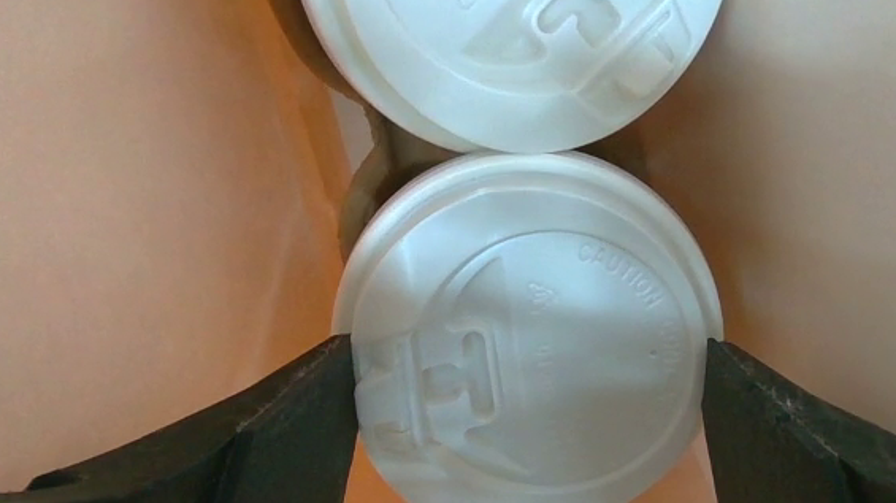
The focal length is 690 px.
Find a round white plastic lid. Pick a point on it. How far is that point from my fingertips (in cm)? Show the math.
Where the fingertips would meet: at (529, 351), depth ≈ 14.9 cm
Round white plastic lid: at (514, 2), depth ≈ 12.9 cm
Forward = object depth − fingertip depth = 12.9 − 14.9 = -2.0 cm
Right of the fingertips ≈ -0.2 cm
Down from the fingertips ≈ -6.8 cm
Straight-line distance = √(forward² + right² + down²) = √((-2.0)² + (-0.2)² + (-6.8)²) = 7.1 cm
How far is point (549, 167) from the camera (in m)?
0.14
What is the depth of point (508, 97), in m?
0.13
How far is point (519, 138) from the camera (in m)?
0.14
